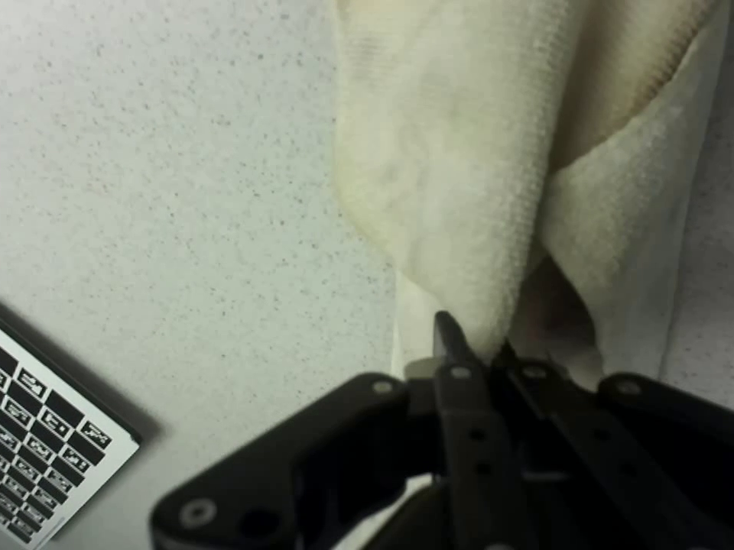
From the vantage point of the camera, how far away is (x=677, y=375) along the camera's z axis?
0.804ft

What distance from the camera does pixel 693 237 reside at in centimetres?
20.7

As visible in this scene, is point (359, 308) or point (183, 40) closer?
point (183, 40)

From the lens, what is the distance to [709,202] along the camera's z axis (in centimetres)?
19.8

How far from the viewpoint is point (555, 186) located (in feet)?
0.47

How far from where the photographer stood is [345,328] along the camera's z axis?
0.969 feet

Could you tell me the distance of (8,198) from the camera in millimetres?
325

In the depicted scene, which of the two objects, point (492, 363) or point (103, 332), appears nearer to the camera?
point (492, 363)

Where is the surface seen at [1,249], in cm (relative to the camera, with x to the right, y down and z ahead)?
(-23.6, -1.6, 35.8)

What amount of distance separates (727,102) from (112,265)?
1.009 ft

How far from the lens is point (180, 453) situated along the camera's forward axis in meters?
0.44

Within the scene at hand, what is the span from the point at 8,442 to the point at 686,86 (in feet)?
1.87

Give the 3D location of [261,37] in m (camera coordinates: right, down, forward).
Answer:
(-0.041, -0.092, 0.216)

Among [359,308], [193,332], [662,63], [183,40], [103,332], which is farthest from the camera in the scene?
[103,332]

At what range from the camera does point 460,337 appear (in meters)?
0.15

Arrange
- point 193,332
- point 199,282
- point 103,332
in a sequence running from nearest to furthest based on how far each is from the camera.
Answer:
point 199,282 → point 193,332 → point 103,332

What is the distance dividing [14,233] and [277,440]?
0.32 meters

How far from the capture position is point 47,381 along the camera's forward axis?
1.316 feet

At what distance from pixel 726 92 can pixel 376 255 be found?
144 mm

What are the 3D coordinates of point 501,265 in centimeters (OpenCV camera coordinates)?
(3.5, -0.2, 14.7)

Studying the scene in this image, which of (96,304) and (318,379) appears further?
(96,304)

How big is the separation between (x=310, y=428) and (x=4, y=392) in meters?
0.44

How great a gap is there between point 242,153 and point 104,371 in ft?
0.79
